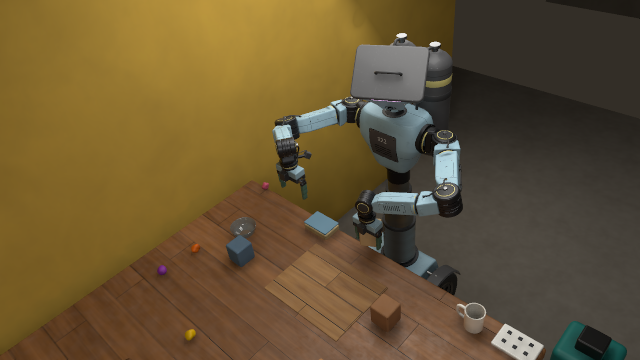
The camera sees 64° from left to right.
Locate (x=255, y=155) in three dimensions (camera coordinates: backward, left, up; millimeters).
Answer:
(-2640, 330, 125)

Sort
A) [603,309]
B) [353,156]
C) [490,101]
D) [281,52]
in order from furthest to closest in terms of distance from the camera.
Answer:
[490,101], [353,156], [603,309], [281,52]

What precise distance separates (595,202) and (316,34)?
212.9 cm

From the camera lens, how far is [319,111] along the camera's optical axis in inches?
88.22

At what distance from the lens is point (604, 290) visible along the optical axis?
9.261 ft

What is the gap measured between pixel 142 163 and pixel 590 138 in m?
3.250

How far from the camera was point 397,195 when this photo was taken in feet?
6.039

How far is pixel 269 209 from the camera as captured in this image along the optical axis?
2379mm

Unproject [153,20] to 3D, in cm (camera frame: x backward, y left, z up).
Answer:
(-195.1, 63.0, 60.3)

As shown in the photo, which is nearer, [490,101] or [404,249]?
[404,249]

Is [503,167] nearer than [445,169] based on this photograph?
No

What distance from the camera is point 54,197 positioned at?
1928 millimetres

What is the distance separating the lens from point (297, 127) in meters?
2.173

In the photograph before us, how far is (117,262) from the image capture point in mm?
2255

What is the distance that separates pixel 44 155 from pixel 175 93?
559mm

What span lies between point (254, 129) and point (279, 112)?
6.86 inches

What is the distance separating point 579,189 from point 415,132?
1976mm

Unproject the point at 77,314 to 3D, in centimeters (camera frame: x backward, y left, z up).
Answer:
(-202.4, 95.1, -52.8)

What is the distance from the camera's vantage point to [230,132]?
2.454 metres

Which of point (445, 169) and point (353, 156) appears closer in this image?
point (445, 169)

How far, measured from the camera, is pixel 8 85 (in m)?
1.668

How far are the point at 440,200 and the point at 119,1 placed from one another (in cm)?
132.3

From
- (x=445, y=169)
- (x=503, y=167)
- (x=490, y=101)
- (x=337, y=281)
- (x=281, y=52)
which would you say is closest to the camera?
(x=445, y=169)
